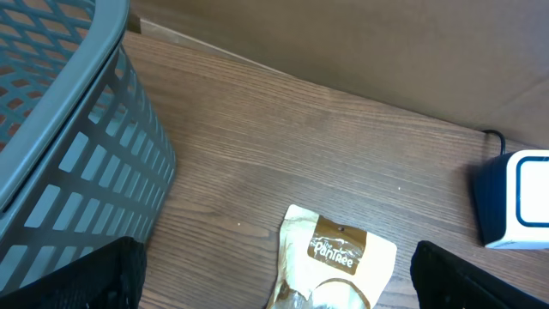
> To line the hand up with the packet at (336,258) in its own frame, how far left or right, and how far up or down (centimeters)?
right 8.0, down 20.7
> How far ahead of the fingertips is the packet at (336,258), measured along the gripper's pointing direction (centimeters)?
19.4
